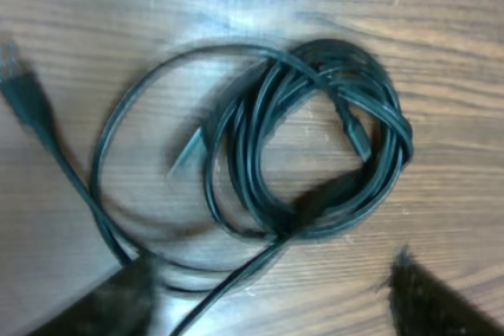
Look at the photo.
Q1. how far should the hand go to the side and up or down to be in front of the plug near (14,84)
A1. Adjust 11.9 centimetres to the left and 1.8 centimetres up.

Q2. Approach-axis distance from fingertips to the plug near (14,84), please.
A2. About 9.4 centimetres.

